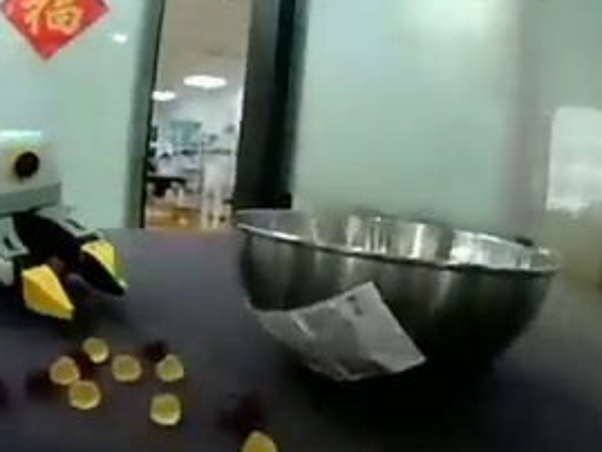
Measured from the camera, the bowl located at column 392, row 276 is 195 millimetres away.
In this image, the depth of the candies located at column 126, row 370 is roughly 234 millimetres.
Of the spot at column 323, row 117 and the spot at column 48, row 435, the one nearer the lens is the spot at column 48, row 435.
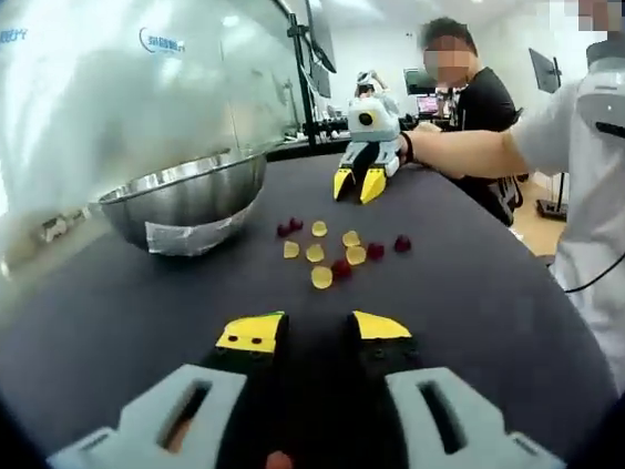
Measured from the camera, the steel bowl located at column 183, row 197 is 157 millimetres away.
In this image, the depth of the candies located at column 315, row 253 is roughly 206 millimetres.
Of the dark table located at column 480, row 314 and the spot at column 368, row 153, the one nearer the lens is the dark table located at column 480, row 314.
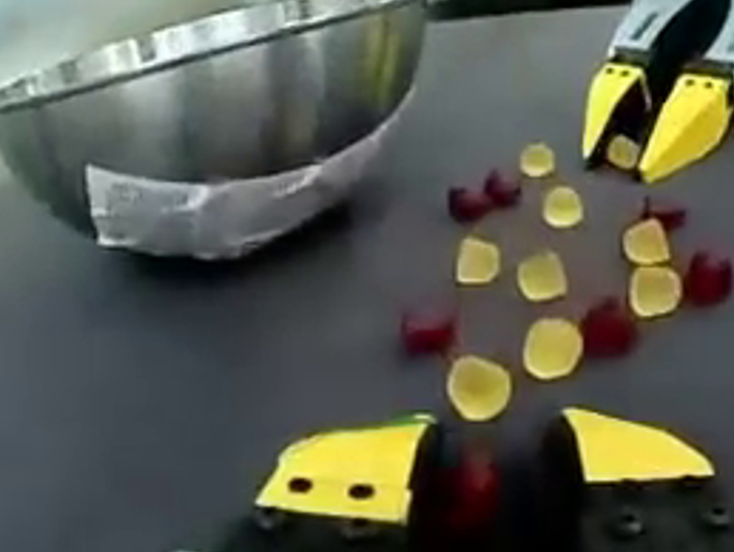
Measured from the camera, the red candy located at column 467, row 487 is 120 millimetres away.
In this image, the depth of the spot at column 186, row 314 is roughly 220 millimetres.
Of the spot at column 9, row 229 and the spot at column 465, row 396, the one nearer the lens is the spot at column 465, row 396.
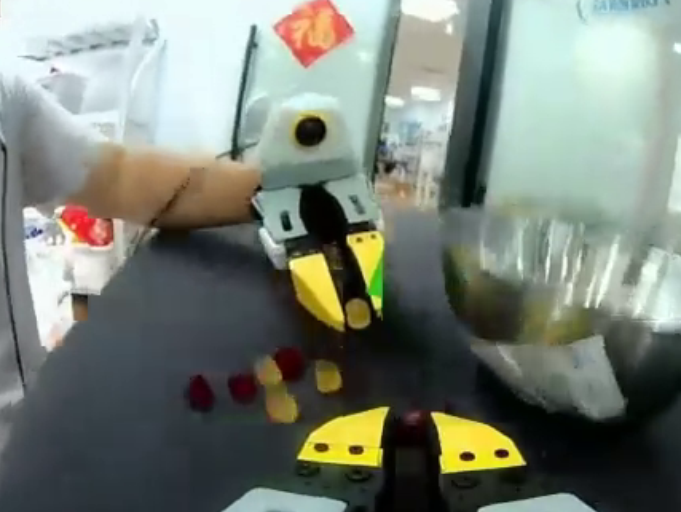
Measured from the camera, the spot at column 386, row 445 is 85 millimetres away.
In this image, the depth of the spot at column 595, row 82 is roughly 457 millimetres.
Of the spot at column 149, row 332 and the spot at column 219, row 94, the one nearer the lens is the spot at column 149, row 332.
